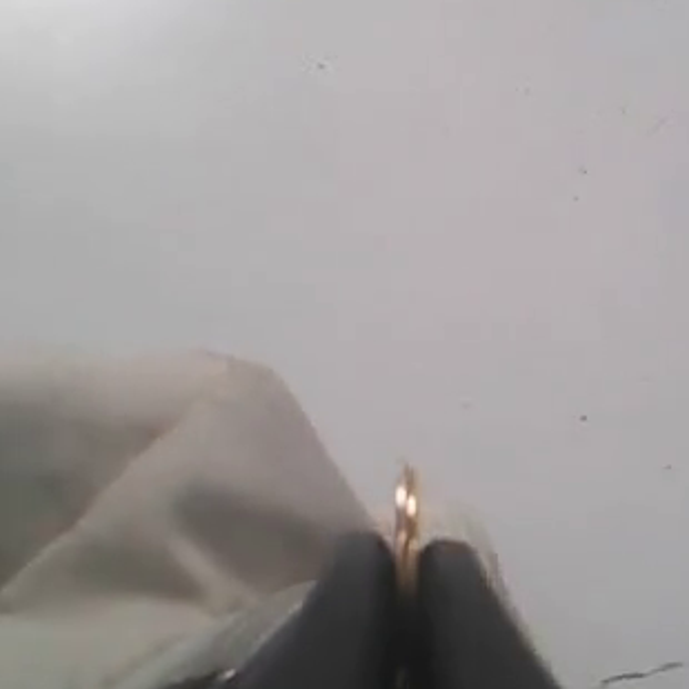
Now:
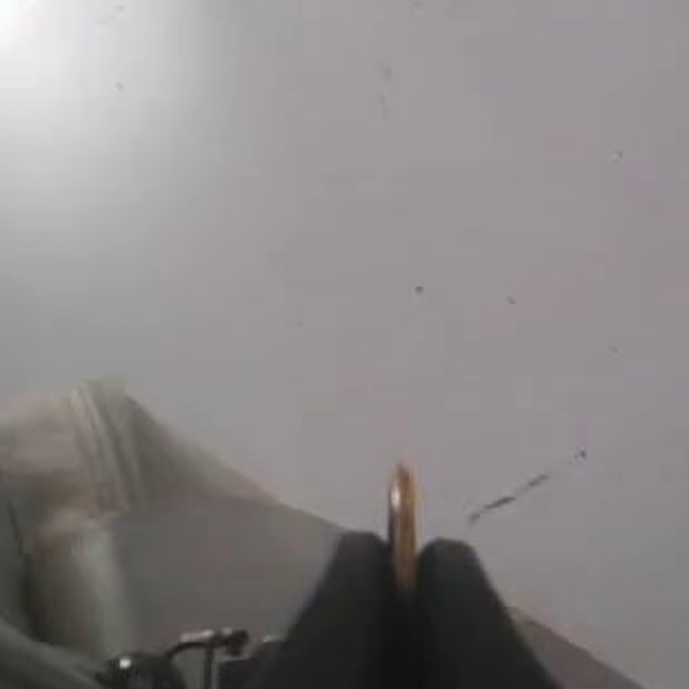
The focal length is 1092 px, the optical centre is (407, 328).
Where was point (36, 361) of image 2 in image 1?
[211, 341]
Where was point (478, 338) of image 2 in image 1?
[647, 496]
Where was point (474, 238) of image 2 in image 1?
[658, 390]
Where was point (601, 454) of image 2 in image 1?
out of view
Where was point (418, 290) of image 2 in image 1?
[597, 421]
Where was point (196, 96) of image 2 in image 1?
[414, 122]
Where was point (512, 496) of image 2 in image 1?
[653, 673]
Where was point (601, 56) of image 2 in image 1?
out of view
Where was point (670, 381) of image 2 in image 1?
out of view
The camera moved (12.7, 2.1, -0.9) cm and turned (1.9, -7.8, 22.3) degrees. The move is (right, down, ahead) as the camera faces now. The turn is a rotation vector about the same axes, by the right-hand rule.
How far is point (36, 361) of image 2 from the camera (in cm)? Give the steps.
Same point in image 1: (211, 341)
Lens distortion: small
Without the rotation = (211, 341) rotated by (-1.9, 7.8, -22.3) degrees = (384, 420)
Parallax in x = 384 - 36 = 348 px
Pixels from centre = 384 - 407 = -23 px
Depth = (focal length * move right - pixels from centre * move ahead) / parallax = (1092 * 12.7 - (-23) * (-0.9)) / 348 = (13868.4 - 20.7) / 348 = 13847.7 / 348 = 39.8 cm
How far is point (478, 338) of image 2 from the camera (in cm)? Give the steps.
Same point in image 1: (647, 496)
Lens distortion: small
Without the rotation = (647, 496) rotated by (-1.9, 7.8, -22.3) degrees = (863, 402)
Parallax in x = 863 - 478 = 385 px
Pixels from centre = 863 - 407 = 456 px
Depth = (focal length * move right - pixels from centre * move ahead) / parallax = (1092 * 12.7 - 456 * (-0.9)) / 385 = (13868.4 - (-410.4)) / 385 = 14278.8 / 385 = 37.1 cm
